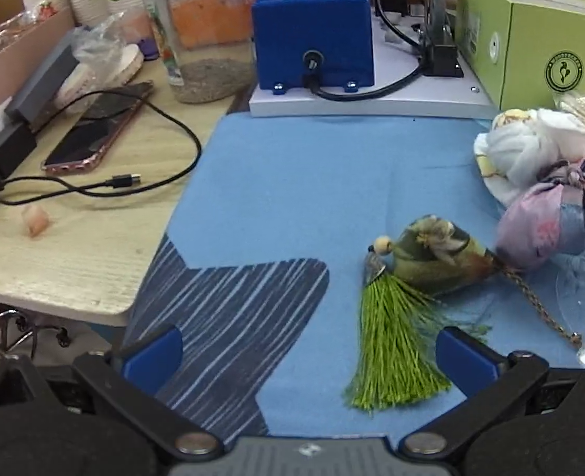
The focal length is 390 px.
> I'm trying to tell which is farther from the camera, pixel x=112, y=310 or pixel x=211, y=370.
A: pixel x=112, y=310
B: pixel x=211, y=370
A: pixel x=112, y=310
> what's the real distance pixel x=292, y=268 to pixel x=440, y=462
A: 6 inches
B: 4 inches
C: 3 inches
A: 6 inches
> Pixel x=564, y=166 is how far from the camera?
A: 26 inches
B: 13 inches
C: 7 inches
C: 7 inches
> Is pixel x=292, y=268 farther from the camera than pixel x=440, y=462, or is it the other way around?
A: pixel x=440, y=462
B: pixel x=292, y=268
B: pixel x=292, y=268
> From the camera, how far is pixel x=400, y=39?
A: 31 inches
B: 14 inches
B: 14 inches
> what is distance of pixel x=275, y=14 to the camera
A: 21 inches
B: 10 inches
B: 10 inches
